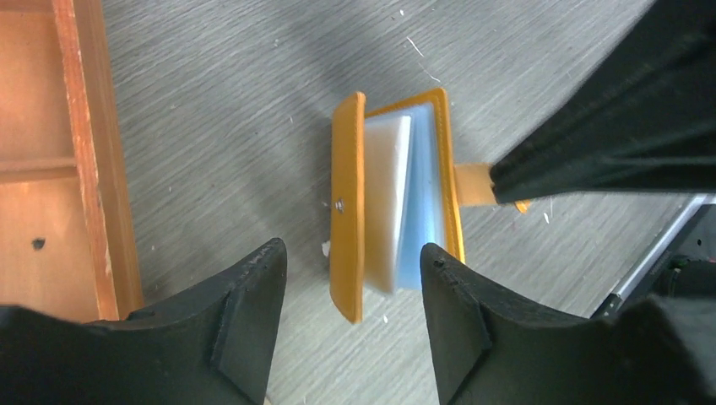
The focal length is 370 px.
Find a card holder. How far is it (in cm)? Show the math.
Location: (401, 190)
Opposite edges: (409, 98), (414, 288)
Size in pixels = sqrt((414 - 409)^2 + (288 - 98)^2) = 190 px
Real size: about 10.1 cm
Distance = focal length * real size / size in pixels = 370 * 10.1 / 190 = 19.7 cm
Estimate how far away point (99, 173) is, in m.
0.148
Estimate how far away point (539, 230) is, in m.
0.291
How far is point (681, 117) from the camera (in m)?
0.086
